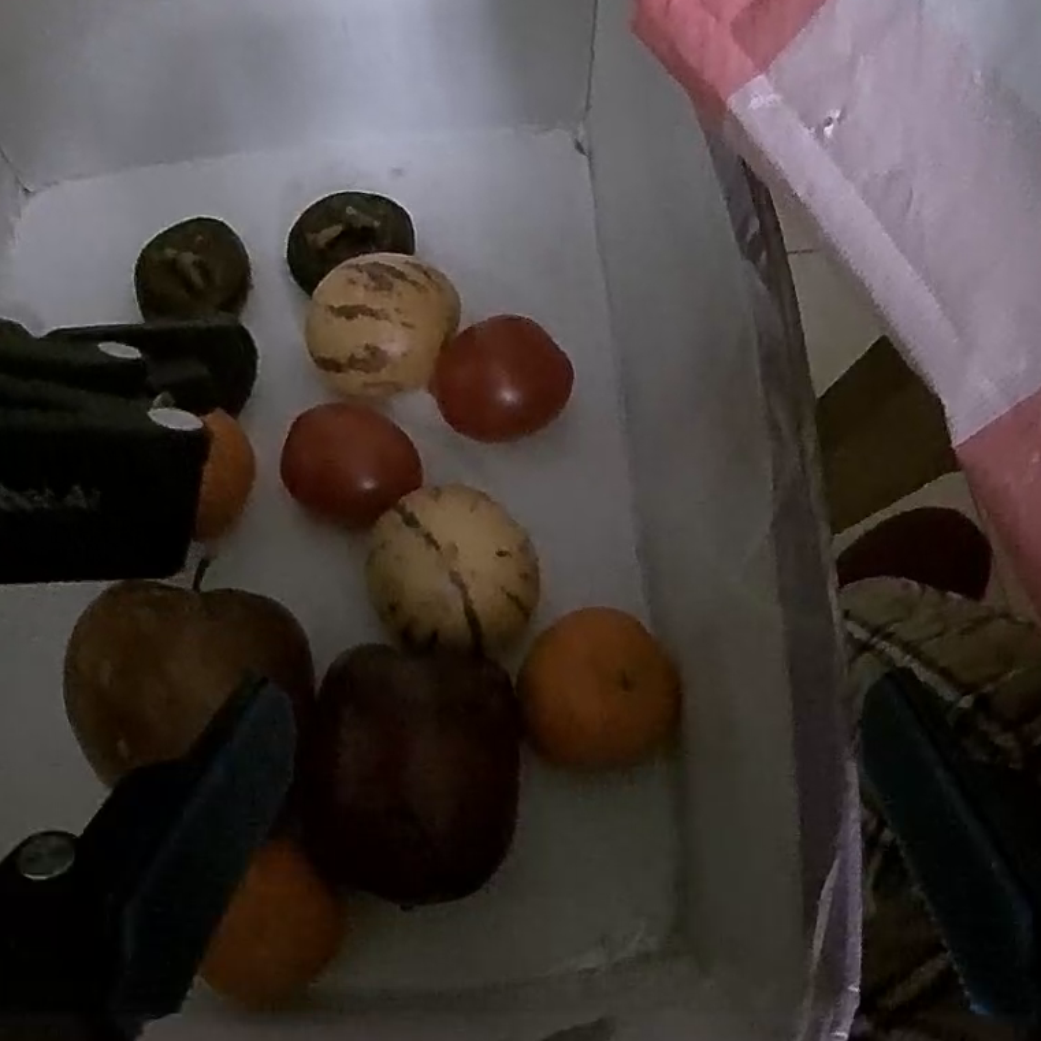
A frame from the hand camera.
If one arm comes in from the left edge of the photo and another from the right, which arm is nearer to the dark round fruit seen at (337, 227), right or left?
Left
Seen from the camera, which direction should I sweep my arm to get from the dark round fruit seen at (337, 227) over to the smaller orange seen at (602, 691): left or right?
Right
